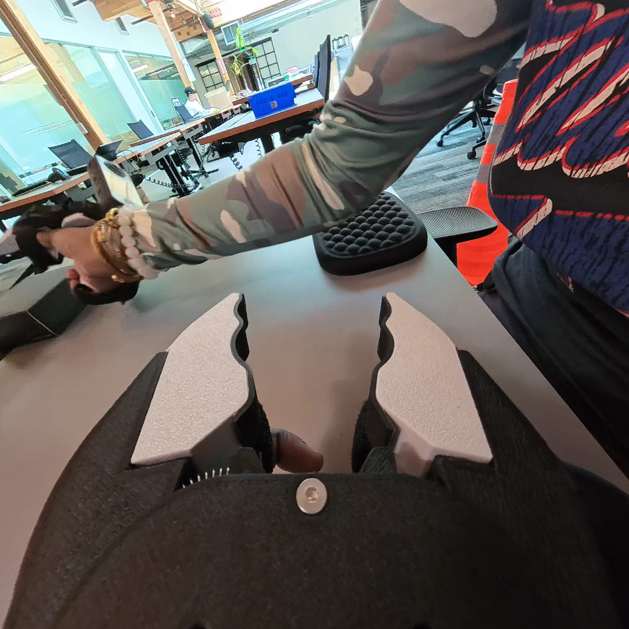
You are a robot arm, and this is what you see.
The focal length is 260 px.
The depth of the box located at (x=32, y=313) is 13 inches.
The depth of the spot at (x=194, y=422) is 3 inches.
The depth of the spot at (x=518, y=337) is 8 inches.
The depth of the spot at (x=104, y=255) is 11 inches.
